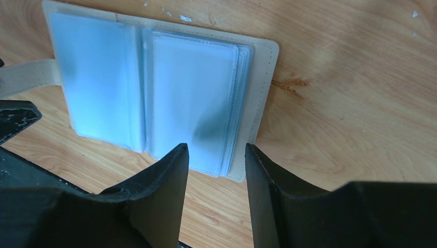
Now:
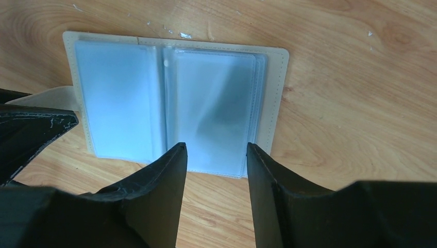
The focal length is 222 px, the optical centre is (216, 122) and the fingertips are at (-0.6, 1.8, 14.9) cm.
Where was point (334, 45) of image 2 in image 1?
[364, 30]
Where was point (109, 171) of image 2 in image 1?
[113, 160]
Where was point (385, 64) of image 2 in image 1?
[432, 55]
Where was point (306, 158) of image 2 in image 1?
[321, 163]
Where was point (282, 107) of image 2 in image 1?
[294, 104]
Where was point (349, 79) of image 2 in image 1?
[381, 74]
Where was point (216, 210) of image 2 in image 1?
[219, 209]
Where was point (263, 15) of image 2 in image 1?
out of view
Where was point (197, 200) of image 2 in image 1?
[200, 197]
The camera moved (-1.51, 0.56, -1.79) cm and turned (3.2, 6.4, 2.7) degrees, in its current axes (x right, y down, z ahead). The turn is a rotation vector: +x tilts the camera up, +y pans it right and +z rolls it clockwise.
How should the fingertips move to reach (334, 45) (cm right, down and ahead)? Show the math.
In image 1: (364, 30)
Lens distortion: small
Corrected for the turn = (364, 30) rotated by (-3.2, -6.4, -2.7) degrees = (324, 44)
Parallax in x = 324 - 334 = -10 px
Pixels from centre = 324 - 216 = 108 px
Depth = (focal length * move right - pixels from centre * move ahead) / parallax = (222 * (-1.51) - 108 * (-1.79)) / (-10) = (-335.22 - (-193.32)) / (-10) = -141.9 / (-10) = 14.2 cm
Right of the camera ≈ 7.7 cm
Down from the camera ≈ -5.0 cm
Offset = (right, down, depth) - fingertips = (7.7, -5.0, 14.2) - (-0.6, 1.8, 14.9) = (8.3, -6.8, -0.7) cm
Is that point where the fingertips would close? no
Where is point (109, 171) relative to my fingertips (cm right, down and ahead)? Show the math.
In image 1: (113, 160)
Lens distortion: small
Corrected for the turn = (113, 160) rotated by (-3.2, -6.4, -2.7) degrees = (82, 181)
Parallax in x = 82 - 109 = -27 px
Pixels from centre = 82 - 216 = -134 px
Depth = (focal length * move right - pixels from centre * move ahead) / parallax = (222 * (-1.51) - (-134) * (-1.79)) / (-27) = (-335.22 - 239.86) / (-27) = -575.08 / (-27) = 21.3 cm
Right of the camera = (x - centre x) * depth / focal length = (109 - 216) * 21.3 / 222 = -10.3 cm
Down from the camera = (y - centre y) * depth / focal length = (171 - 122) * 21.3 / 222 = 4.7 cm
Offset = (right, down, depth) - fingertips = (-10.3, 4.7, 21.3) - (-0.6, 1.8, 14.9) = (-9.7, 2.9, 6.4) cm
Is that point where the fingertips would close? no
